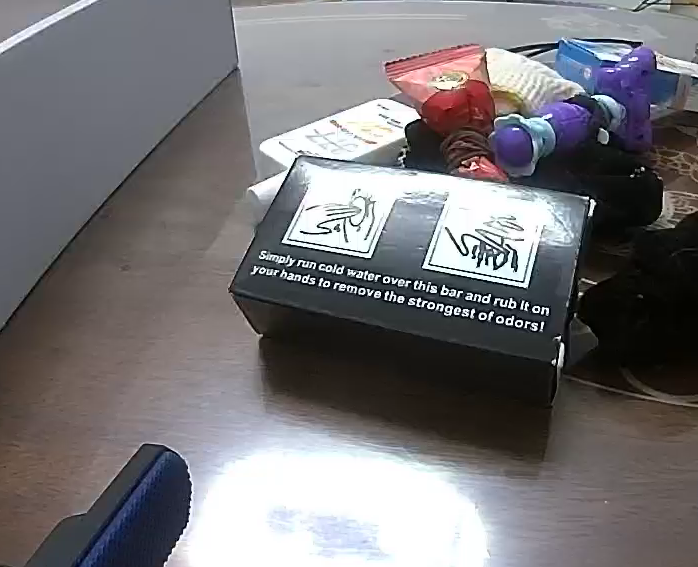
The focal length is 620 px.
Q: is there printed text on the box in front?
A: Yes, there's white text printed on it.
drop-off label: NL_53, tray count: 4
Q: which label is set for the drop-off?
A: The drop-off label is NL_53.
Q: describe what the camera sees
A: A black box with white lettering and two line drawings sits on a shiny brown wooden surface, with a pile of items behind it including a red packet, a purple toy and a blue and white box, and a pale panel on the left.
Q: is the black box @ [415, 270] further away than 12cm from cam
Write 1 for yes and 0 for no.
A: 1
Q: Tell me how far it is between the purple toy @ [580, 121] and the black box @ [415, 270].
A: About 11.5cm
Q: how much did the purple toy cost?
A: Can't tell the price of the purple toy from a photo.
